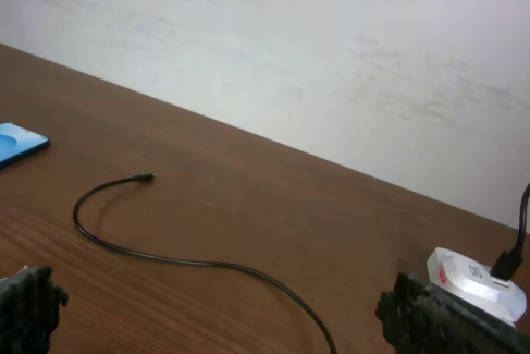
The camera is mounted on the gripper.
gripper right or left of the white adapter?
a) left
b) right
Answer: a
moving the gripper 13 cm forward: do the fingertips end up past the white adapter?
a) No
b) Yes
Answer: a
